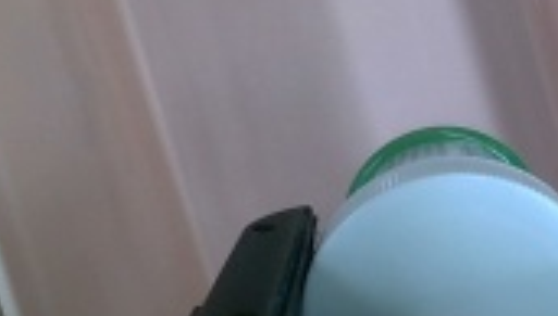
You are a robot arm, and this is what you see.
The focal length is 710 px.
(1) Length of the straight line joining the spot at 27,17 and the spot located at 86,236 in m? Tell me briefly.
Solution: Roughly 0.061 metres.
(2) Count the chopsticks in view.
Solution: None in view
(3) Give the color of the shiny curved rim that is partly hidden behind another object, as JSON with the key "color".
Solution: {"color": "green"}
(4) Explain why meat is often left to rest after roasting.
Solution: Resting lets the juices settle back through the meat so that fewer run out when it is cut.
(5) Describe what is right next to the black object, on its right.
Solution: A light blue round object
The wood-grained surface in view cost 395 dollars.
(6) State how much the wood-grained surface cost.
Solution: The wood-grained surface cost 395 dollars.
